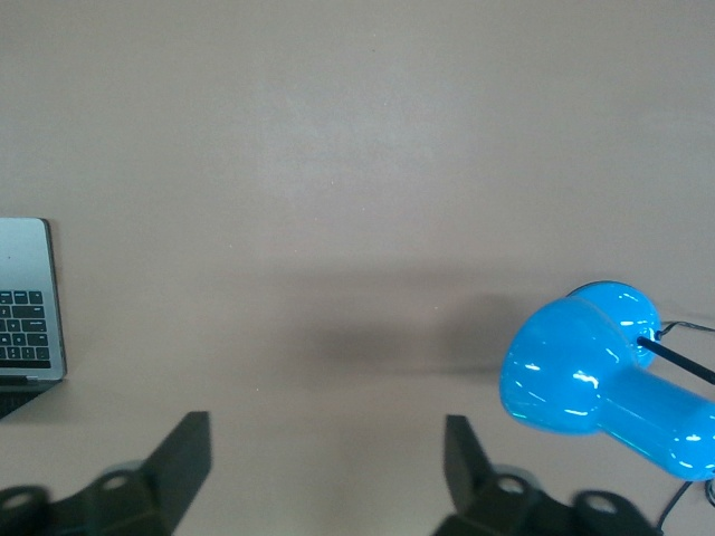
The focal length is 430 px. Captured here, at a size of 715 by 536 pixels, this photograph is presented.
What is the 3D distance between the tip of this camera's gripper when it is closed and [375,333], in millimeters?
394

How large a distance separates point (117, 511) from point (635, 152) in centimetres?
60.2

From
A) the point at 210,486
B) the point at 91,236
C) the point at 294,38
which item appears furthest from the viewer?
the point at 210,486

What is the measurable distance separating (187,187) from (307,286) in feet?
0.627

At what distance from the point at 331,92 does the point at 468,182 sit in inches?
7.71

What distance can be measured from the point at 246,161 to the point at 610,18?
17.86 inches

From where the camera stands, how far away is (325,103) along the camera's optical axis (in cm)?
50.9

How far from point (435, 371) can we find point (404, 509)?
208mm

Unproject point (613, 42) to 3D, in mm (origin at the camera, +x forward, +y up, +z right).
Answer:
(495, 263, 293)

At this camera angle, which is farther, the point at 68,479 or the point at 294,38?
the point at 68,479

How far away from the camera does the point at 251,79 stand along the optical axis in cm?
50.6

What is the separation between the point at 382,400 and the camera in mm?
571

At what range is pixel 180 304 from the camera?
21.72 inches

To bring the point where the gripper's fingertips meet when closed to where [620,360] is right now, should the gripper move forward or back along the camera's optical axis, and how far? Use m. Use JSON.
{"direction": "forward", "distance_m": 0.145}

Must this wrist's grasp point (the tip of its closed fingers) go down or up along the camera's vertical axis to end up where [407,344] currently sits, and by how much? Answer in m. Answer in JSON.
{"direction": "down", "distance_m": 0.037}

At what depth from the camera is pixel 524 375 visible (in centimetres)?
33.1

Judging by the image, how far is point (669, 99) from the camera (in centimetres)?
50.5

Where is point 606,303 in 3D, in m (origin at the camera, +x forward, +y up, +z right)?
(0.532, -0.041, 0.304)

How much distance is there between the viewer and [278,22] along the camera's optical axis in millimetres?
495

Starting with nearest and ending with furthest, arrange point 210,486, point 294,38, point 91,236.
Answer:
point 294,38
point 91,236
point 210,486

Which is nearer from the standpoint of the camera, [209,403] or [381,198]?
[381,198]

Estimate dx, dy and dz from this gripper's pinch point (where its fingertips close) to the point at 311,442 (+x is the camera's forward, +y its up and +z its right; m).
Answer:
(0.418, -0.174, -0.056)

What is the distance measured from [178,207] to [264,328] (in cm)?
18.5

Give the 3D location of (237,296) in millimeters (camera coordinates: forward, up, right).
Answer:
(549, -34, -156)

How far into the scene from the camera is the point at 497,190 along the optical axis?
1.721ft

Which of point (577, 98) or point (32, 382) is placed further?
point (32, 382)

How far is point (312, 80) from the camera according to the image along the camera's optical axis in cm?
50.5
